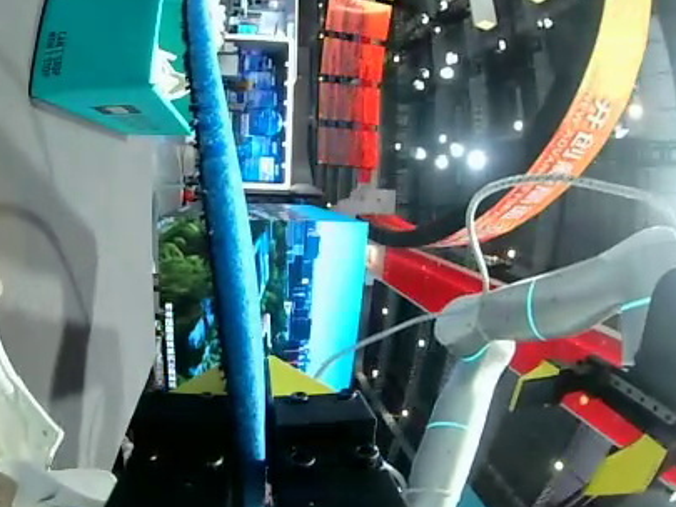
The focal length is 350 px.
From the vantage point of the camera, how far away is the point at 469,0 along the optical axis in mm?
4583

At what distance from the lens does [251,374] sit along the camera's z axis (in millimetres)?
74

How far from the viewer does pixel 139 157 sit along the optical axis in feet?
2.218

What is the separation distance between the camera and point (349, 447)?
0.080m

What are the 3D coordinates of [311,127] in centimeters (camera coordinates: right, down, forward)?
(-51.0, -265.5, 713.7)

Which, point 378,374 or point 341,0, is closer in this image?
point 341,0

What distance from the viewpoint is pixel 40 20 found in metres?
0.205

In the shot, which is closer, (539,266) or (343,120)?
(539,266)

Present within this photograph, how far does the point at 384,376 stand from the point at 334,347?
567.6cm

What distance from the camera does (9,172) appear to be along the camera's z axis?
0.703 feet

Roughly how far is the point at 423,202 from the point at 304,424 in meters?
6.927

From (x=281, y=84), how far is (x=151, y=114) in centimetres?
729.7

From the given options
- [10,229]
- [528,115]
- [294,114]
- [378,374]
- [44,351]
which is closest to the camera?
[10,229]

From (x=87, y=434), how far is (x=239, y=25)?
761.7 cm

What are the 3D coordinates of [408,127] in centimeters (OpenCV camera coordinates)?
(156.1, -261.9, 709.2)

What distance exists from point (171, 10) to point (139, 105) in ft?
1.249

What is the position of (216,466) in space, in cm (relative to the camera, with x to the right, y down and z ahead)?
(-2.7, 5.2, 7.0)

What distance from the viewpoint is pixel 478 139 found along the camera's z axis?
5331 millimetres

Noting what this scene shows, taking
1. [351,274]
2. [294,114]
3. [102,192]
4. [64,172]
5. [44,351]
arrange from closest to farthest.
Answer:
[44,351]
[64,172]
[102,192]
[351,274]
[294,114]

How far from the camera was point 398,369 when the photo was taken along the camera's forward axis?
293.31 inches

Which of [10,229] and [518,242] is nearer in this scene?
[10,229]

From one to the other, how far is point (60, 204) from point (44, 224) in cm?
5.1

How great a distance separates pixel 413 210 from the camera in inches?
276.30
